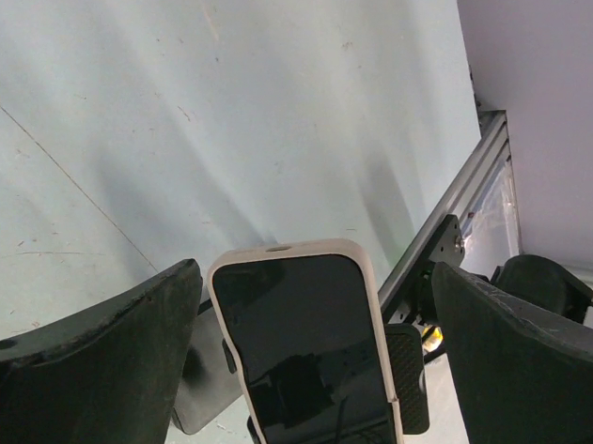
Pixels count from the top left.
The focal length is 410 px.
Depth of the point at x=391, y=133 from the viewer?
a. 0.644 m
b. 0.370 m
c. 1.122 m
b

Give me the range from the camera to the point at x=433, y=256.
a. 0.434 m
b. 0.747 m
a

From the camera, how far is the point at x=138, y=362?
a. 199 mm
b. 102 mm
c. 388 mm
b

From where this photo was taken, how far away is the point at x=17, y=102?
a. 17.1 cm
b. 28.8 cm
a

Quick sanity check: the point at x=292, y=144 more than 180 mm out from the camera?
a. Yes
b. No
a

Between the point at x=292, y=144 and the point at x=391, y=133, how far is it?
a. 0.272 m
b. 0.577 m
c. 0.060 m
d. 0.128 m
d

